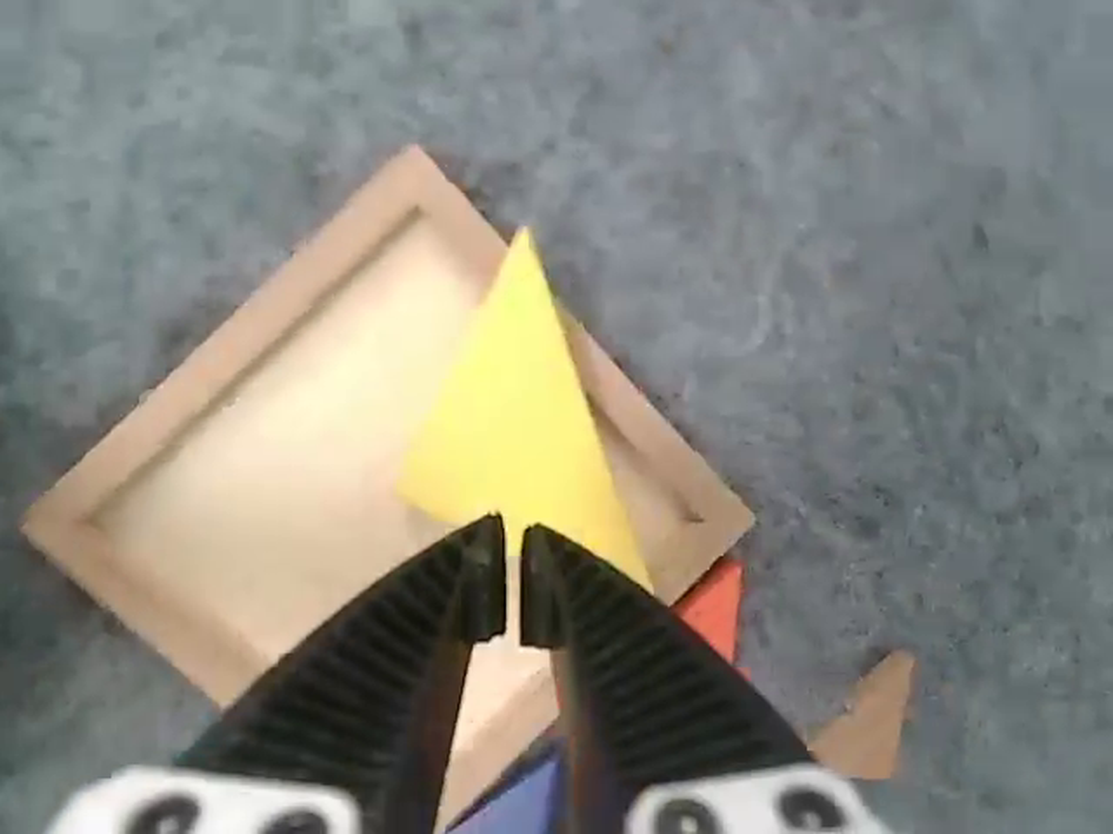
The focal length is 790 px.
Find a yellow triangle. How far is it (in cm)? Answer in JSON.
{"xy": [513, 400], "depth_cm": 19.1}
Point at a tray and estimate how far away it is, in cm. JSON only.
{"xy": [225, 357], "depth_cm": 19.3}
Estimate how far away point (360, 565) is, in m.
0.199
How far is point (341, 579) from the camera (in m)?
0.199
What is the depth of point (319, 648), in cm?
9.5
